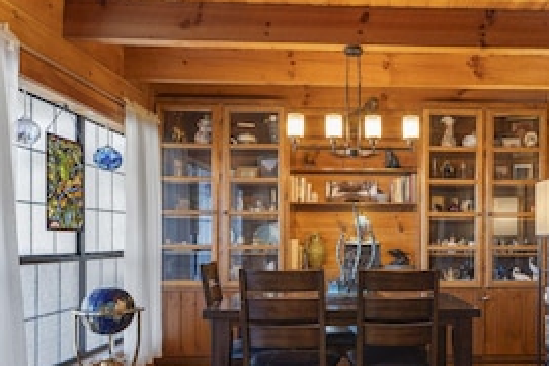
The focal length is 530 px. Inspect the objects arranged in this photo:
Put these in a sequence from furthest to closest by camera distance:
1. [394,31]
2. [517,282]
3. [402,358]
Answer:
[517,282], [394,31], [402,358]

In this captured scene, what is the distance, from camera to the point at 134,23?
386 cm

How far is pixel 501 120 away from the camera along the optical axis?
4.85 meters

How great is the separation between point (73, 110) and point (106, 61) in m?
0.54

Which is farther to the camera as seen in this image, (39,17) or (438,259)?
(438,259)

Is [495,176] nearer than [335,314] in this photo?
No

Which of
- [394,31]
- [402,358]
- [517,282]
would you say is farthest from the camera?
[517,282]

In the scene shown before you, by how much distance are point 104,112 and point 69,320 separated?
154 centimetres

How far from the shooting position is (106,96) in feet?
14.5

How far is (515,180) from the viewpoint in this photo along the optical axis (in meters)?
4.75

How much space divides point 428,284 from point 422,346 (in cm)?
46

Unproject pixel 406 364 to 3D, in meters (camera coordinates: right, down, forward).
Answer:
(0.73, 1.01, 2.75)

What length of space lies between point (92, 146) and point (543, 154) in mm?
3875

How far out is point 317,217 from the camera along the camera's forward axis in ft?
17.1

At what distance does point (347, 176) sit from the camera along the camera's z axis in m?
5.17

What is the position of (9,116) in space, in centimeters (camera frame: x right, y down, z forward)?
(-123, -30, 297)

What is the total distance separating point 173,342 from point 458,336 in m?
2.97

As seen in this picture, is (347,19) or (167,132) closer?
(347,19)

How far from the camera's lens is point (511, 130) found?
15.8ft

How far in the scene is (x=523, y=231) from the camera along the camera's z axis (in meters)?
4.70

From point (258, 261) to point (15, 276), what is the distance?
7.97 feet

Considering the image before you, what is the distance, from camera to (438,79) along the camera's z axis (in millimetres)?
4266

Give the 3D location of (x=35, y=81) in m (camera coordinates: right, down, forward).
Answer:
(-1.32, -0.56, 3.55)
